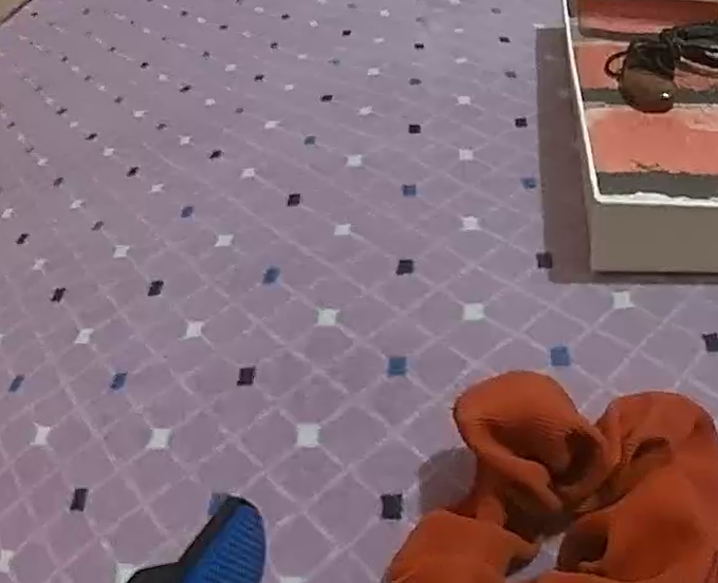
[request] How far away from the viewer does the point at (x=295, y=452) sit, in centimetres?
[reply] Maybe 20.1 centimeters.
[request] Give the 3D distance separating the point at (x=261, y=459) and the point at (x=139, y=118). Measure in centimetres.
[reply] About 28.6 centimeters apart.
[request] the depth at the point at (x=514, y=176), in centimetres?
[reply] I'd say 28.4 centimeters.
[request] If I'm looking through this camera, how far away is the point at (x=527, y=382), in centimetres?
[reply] The camera is 16.0 centimeters from the point at (x=527, y=382).
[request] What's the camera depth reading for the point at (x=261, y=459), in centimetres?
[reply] The depth is 20.1 centimeters.
